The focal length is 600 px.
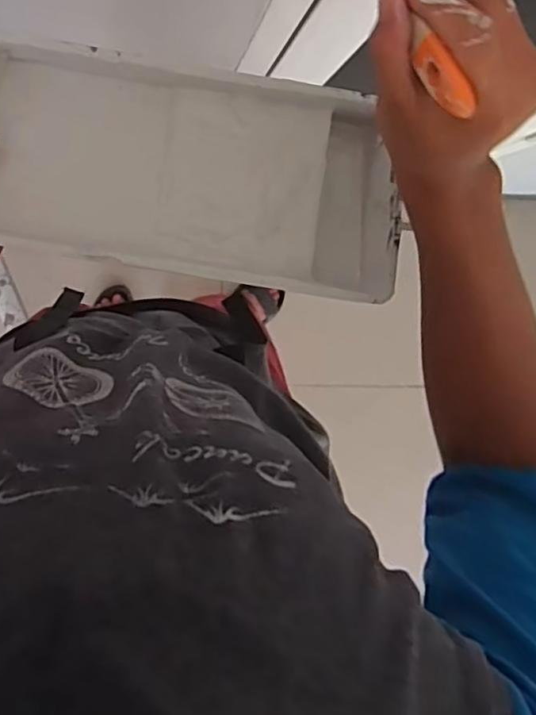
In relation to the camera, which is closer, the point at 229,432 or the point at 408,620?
the point at 408,620

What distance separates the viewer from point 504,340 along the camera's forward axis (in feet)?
1.36

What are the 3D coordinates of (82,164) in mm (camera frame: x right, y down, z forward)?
(-145, -151, 428)

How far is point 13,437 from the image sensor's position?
0.31 m

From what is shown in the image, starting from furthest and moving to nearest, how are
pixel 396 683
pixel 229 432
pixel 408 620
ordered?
pixel 229 432
pixel 408 620
pixel 396 683

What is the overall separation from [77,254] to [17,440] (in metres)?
0.14

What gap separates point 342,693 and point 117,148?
13.67 inches

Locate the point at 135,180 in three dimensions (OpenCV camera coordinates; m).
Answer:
(-0.104, -0.139, 0.435)

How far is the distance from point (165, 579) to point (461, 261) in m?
0.25

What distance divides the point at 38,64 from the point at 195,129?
5.26 inches

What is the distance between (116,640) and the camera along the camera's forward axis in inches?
9.34

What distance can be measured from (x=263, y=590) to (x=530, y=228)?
5.987 feet

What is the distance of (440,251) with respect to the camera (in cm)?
39.3

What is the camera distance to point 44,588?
0.25m

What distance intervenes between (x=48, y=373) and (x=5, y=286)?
1.00m

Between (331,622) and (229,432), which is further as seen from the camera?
(229,432)

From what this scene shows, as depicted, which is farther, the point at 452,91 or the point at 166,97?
the point at 166,97

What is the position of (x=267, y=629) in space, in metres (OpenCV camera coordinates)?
(-0.005, 0.088, 0.259)

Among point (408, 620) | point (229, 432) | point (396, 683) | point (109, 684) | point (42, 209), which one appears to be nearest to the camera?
point (109, 684)

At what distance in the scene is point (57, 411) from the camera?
1.158ft

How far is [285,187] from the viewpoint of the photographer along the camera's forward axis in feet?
1.46

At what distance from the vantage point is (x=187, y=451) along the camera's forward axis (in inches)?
12.98

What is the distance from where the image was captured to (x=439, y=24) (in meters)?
0.26
